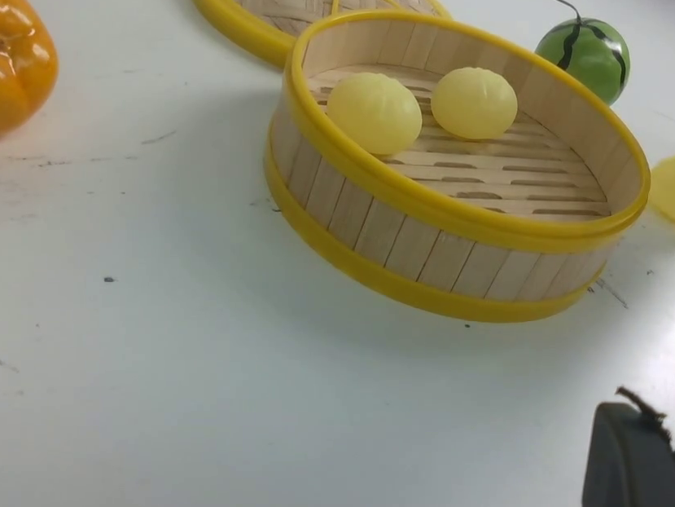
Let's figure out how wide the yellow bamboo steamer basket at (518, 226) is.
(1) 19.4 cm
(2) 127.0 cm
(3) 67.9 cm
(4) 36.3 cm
(1) 19.4 cm
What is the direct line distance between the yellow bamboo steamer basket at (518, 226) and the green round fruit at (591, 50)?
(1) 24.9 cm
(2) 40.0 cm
(1) 24.9 cm
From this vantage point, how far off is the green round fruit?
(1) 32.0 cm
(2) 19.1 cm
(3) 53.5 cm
(3) 53.5 cm
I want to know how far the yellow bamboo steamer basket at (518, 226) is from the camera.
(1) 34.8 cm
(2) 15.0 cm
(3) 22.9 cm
(1) 34.8 cm
